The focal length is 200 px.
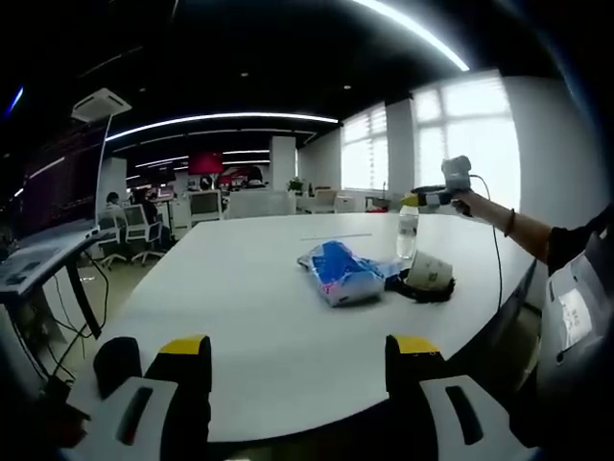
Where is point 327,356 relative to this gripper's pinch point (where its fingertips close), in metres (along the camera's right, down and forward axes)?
(0.030, 0.077, 0.079)

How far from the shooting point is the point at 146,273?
2.098m

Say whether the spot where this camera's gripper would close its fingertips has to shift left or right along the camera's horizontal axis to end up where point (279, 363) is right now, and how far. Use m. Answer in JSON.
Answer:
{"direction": "left", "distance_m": 0.023}

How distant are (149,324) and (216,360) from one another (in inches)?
5.56

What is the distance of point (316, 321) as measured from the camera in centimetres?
27.0

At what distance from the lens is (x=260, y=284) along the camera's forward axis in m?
0.377

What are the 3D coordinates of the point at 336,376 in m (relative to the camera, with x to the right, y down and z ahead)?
(0.033, 0.135, 0.173)

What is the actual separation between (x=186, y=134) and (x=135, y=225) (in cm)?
334.4

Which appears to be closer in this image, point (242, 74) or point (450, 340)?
point (450, 340)

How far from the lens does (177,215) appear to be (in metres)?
4.398

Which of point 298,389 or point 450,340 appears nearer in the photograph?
point 298,389

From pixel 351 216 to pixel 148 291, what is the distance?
112.0 cm

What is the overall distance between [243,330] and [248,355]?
4.8cm

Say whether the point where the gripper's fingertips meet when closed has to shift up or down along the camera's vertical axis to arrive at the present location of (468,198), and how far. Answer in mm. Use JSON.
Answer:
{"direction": "up", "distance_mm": 151}

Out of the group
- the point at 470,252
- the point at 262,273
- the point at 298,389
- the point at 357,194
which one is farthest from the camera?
the point at 357,194

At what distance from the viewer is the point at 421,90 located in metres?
2.091

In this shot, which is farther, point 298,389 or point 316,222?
point 316,222

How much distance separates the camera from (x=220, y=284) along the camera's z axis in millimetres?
372

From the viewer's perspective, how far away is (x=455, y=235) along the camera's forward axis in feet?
2.446

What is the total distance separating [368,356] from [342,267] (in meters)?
0.156

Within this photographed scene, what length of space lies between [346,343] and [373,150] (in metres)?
4.181

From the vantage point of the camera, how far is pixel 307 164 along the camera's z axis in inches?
256.52

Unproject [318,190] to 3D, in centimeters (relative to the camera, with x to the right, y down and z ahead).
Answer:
(27.0, -91.8, 348.3)

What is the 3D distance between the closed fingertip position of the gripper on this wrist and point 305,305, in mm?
190

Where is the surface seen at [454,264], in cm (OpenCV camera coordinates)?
(40.9, 5.8, 44.0)

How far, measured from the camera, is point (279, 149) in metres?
5.813

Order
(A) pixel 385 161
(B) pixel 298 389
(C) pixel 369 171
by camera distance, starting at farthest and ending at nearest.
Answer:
(C) pixel 369 171
(A) pixel 385 161
(B) pixel 298 389
